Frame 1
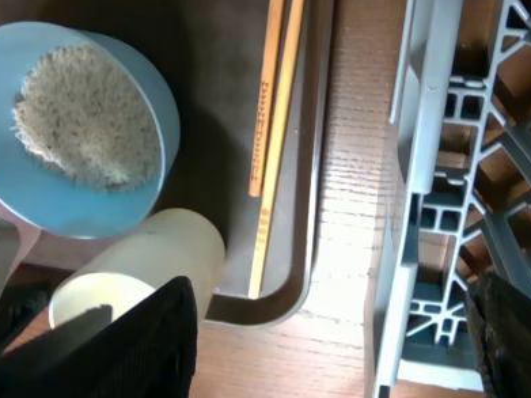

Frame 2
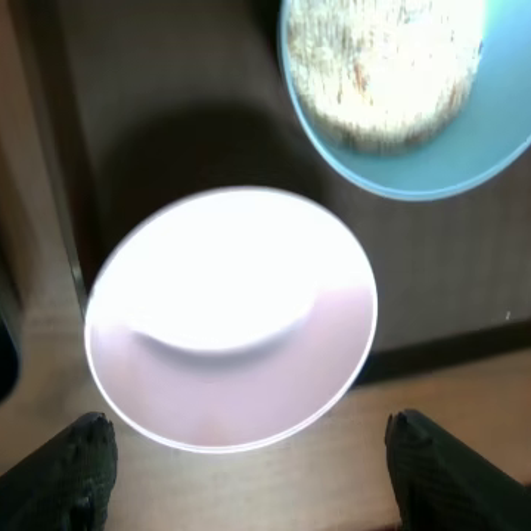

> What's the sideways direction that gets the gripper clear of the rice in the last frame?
left
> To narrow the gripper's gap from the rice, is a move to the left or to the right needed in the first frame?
left
